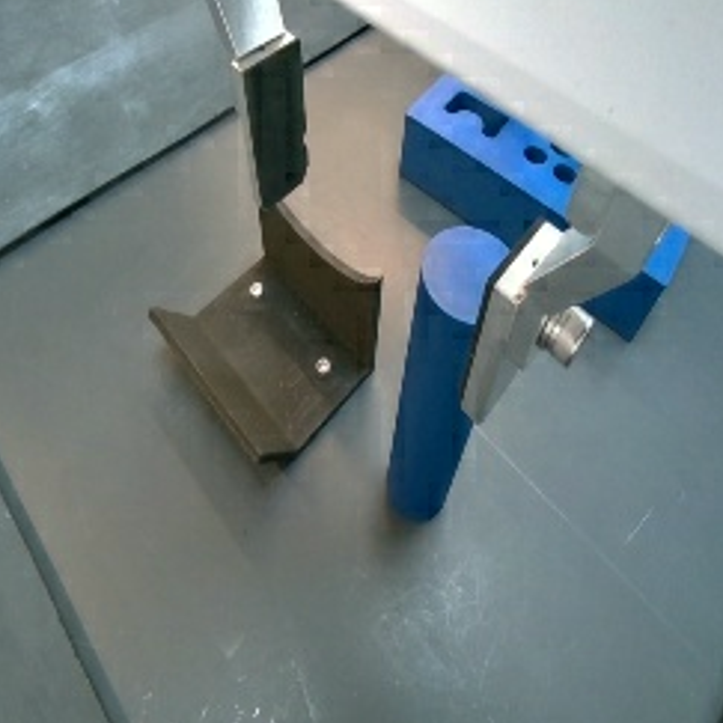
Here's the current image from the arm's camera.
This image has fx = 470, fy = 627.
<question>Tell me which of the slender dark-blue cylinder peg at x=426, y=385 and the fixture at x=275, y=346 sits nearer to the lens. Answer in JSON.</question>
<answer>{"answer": "slender dark-blue cylinder peg"}</answer>
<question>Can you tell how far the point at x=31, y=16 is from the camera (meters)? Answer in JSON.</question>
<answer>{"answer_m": 0.388}</answer>
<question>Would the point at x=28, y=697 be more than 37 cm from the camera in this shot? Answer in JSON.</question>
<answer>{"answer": false}</answer>
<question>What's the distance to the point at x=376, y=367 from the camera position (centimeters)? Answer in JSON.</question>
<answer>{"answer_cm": 34.8}</answer>
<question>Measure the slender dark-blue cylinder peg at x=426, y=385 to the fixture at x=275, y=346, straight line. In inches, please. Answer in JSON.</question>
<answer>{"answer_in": 6.4}</answer>
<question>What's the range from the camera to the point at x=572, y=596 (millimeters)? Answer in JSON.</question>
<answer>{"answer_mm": 281}</answer>
